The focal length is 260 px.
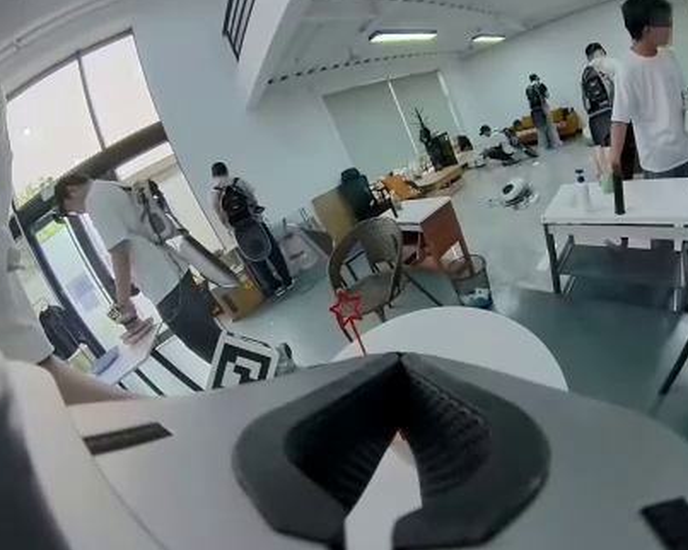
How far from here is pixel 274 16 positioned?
1.620 meters

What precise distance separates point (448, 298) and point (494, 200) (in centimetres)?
228.2

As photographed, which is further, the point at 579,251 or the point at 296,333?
the point at 296,333

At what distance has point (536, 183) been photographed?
9.420 ft

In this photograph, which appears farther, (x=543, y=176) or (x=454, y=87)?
(x=454, y=87)

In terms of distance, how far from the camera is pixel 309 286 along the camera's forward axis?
3.220 metres

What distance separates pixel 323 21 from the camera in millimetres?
2156

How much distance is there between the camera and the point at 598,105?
1.237 m

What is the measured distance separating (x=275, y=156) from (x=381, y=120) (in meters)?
2.215

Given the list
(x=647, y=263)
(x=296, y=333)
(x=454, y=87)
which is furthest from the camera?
(x=454, y=87)

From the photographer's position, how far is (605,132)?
1.299 meters

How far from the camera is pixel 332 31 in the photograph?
245.7 cm

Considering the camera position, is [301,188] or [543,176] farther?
[301,188]

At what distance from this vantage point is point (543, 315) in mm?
1116

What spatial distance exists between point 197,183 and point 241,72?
5.668 feet

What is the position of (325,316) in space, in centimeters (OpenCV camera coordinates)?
(-17.9, 39.1, 248.3)

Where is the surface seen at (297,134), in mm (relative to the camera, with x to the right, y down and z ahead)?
(-857, -2298, 3971)

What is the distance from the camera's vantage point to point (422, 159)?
482.7 cm

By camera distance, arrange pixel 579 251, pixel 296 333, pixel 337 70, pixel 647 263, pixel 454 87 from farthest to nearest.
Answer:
pixel 454 87
pixel 337 70
pixel 296 333
pixel 579 251
pixel 647 263

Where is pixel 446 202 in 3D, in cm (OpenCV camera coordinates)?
(78.6, -55.8, 183.3)

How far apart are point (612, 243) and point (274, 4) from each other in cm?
312.1

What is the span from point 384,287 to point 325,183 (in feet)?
11.112

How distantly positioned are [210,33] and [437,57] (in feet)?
15.277
